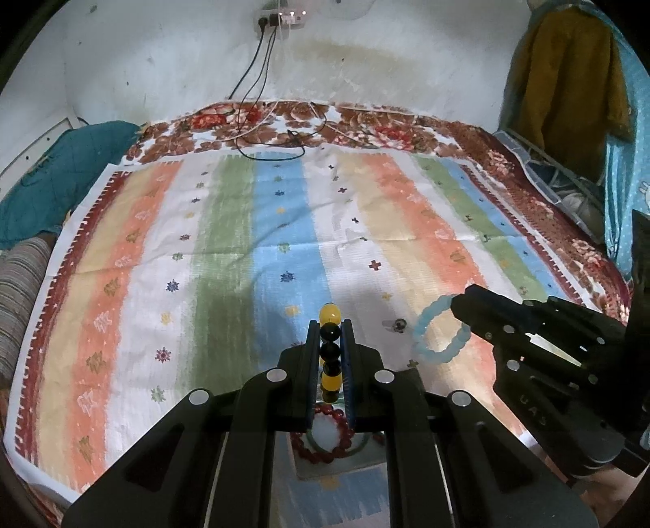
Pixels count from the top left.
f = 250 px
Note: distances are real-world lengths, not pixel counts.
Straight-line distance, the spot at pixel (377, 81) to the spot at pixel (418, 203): 64.8 cm.
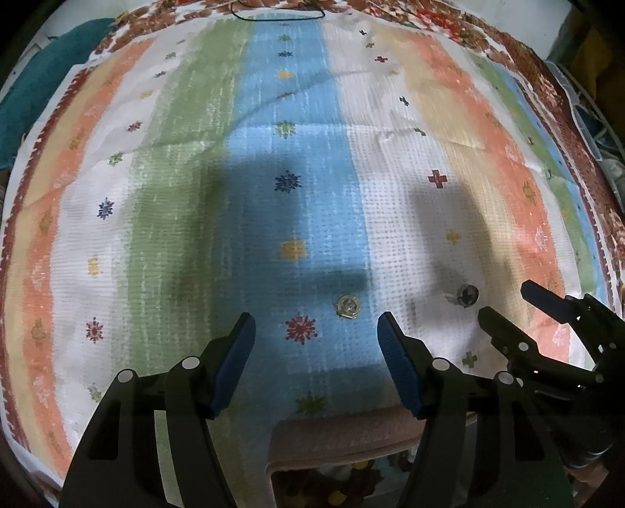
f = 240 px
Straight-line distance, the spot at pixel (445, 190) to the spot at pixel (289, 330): 18.9 cm.
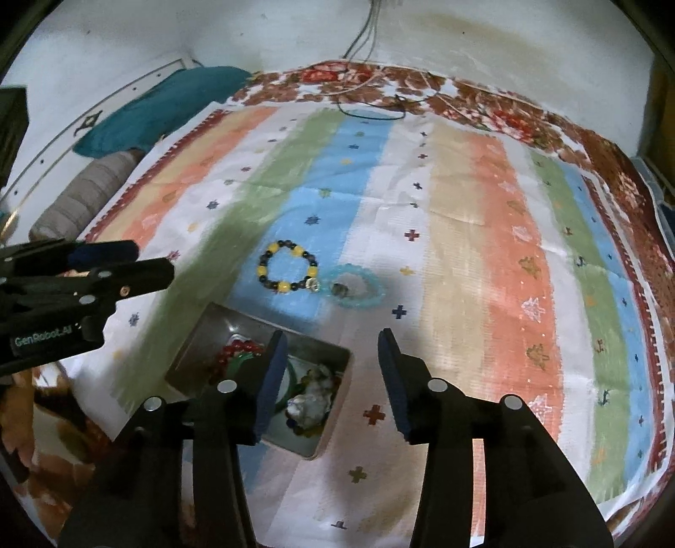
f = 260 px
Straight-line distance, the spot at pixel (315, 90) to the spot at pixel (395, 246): 70.1 cm.
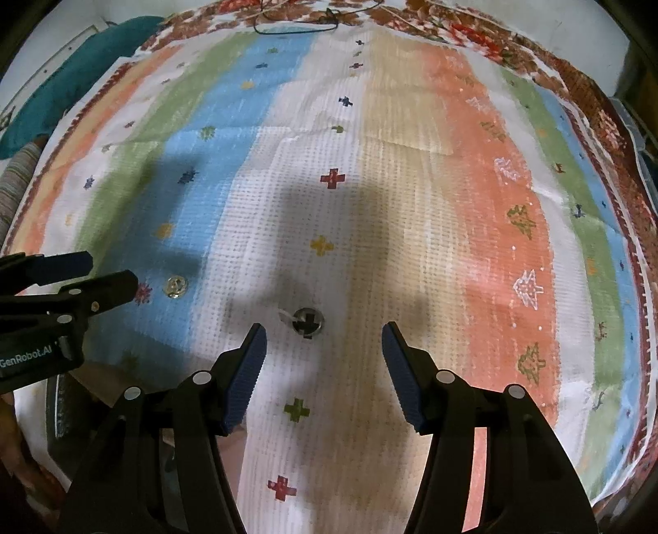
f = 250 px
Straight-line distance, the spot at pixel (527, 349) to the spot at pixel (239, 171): 29.2 cm.
